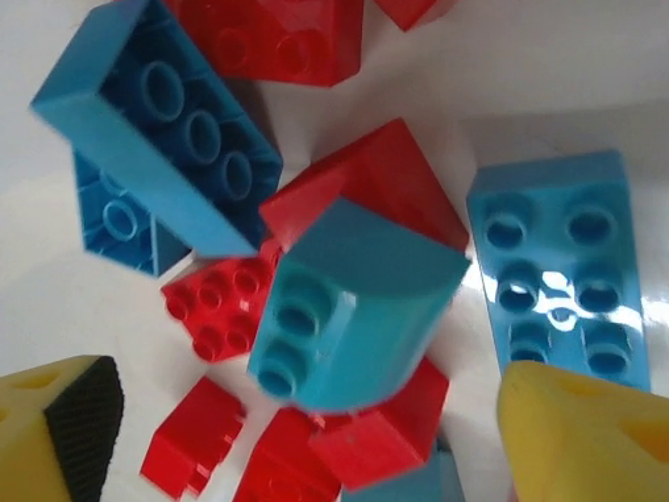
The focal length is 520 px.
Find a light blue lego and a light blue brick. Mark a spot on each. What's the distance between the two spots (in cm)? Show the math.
Light blue lego: pixel (553, 228), depth ≈ 11.0 cm
Light blue brick: pixel (132, 91), depth ≈ 10.8 cm
Offset across the image ≈ 9.4 cm
Depth offset = 11.0 − 10.8 = 0.2 cm
Straight-line distance = √(offset across the image² + depth offset²) = √(9.4² + 0.2²) = 9.4 cm
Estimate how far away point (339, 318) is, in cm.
9.1
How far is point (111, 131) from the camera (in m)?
0.104
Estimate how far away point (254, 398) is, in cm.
20.1
